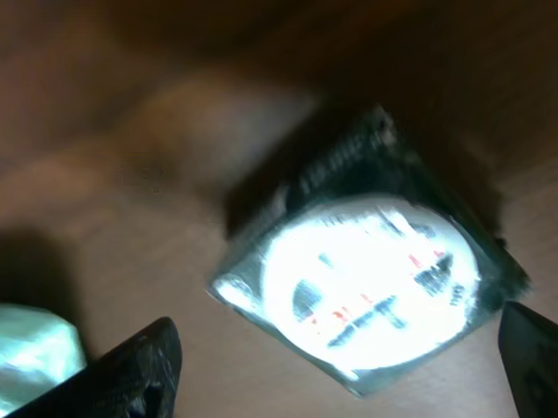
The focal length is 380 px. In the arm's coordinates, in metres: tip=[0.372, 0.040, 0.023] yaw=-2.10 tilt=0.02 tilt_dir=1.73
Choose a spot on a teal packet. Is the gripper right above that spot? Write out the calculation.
Teal packet: at (369, 272)
Going straight down, the gripper lands at: (330, 322)
Error right in the image ≈ 0.010 m
Error up in the image ≈ 0.016 m
Image right, in the arm's axes = (cos(yaw), sin(yaw)) = (cos(-2.10), sin(-2.10)) = (-0.505, -0.863)
Image up, in the arm's axes = (-sin(yaw), cos(yaw)) = (0.863, -0.505)
Move = error right × image right + error up × image up = 0.010 × (-0.505, -0.863) + 0.016 × (0.863, -0.505) = (0.009, -0.017) m
Target = tip + move = (0.372, 0.040) + (0.009, -0.017) = (0.381, 0.023) m
Length of the move = √(0.009² + (-0.017)²) = 0.019 m
Lined up (within 0.02 m)? 0.019 < 0.02, so yes
